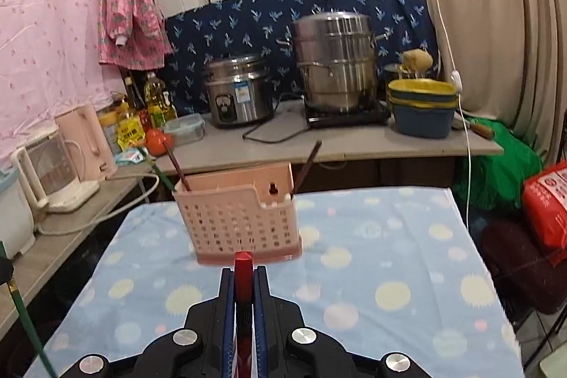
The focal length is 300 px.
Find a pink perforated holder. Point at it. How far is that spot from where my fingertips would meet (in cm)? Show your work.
Where the fingertips would meet: at (247, 287), depth ~ 12.9 cm
Pink perforated holder: at (230, 211), depth ~ 46.5 cm
Forward = object depth - fingertip depth = 46.5 - 12.9 = 33.6 cm
Right of the fingertips ~ -2.3 cm
Down from the fingertips ~ -2.5 cm
Straight-line distance = sqrt(forward**2 + right**2 + down**2) = sqrt(33.6**2 + (-2.3)**2 + (-2.5)**2) = 33.8 cm
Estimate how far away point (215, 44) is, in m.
1.213
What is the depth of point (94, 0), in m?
1.011
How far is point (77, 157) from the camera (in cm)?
79.1
